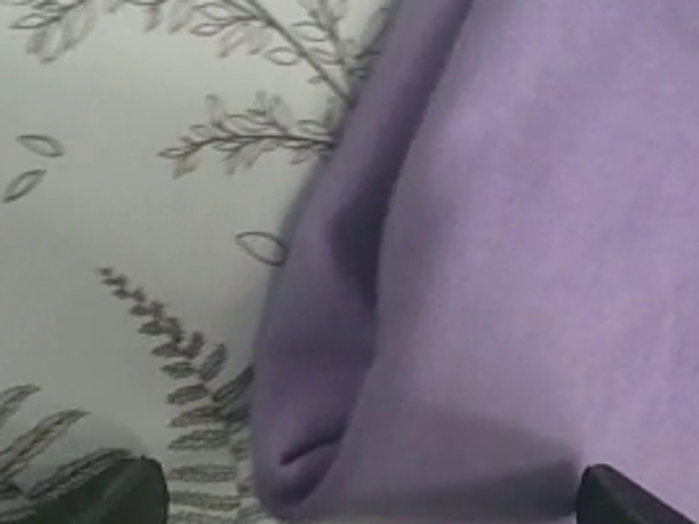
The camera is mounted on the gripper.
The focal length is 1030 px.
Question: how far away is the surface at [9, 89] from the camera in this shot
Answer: 0.120 m

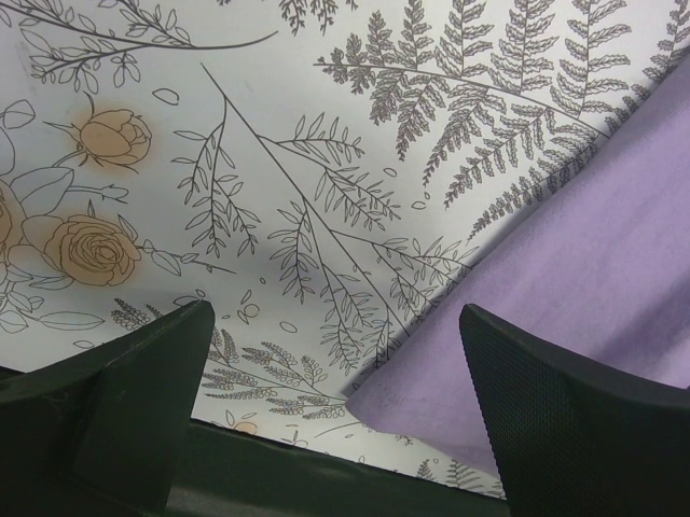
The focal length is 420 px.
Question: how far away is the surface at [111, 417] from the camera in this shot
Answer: 0.086 m

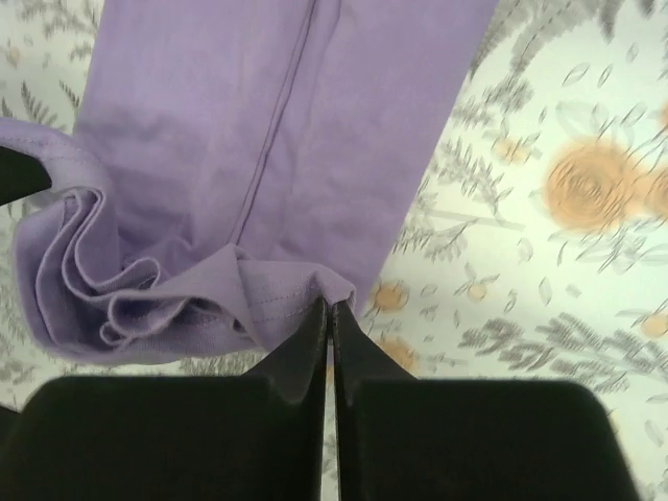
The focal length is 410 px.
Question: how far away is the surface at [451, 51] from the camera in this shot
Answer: 0.214 m

